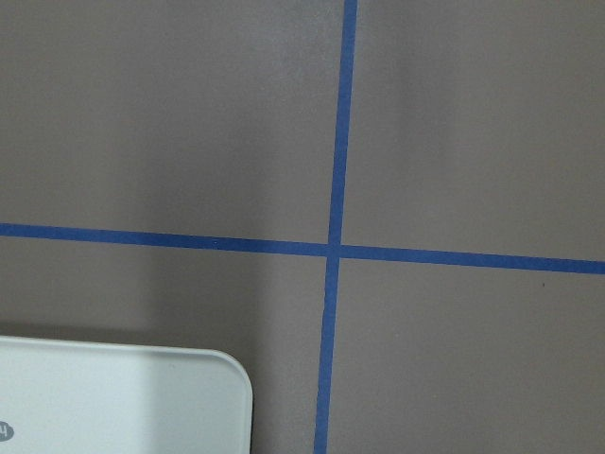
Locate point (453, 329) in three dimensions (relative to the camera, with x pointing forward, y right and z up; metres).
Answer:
(0.343, 0.118, -0.082)

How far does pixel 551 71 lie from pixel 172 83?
0.295m

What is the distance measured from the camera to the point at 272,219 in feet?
1.125

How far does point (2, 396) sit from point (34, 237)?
0.129 meters

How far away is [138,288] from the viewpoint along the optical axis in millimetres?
346

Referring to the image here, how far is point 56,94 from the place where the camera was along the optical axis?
34.4 cm

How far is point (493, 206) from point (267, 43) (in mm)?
217

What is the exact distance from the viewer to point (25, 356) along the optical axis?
0.345 metres

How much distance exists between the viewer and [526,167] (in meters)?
0.339

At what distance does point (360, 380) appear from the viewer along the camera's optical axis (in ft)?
1.132

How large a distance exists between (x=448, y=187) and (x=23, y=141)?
0.338 metres

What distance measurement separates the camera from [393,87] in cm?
33.9

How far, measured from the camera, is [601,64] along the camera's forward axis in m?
0.336

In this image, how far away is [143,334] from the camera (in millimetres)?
346

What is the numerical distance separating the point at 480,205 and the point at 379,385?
0.531 ft

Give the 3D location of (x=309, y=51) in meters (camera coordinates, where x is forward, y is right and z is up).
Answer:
(0.340, 0.005, 0.135)

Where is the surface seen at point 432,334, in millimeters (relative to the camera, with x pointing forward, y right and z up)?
(343, 102, -86)

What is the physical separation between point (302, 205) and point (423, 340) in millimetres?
142
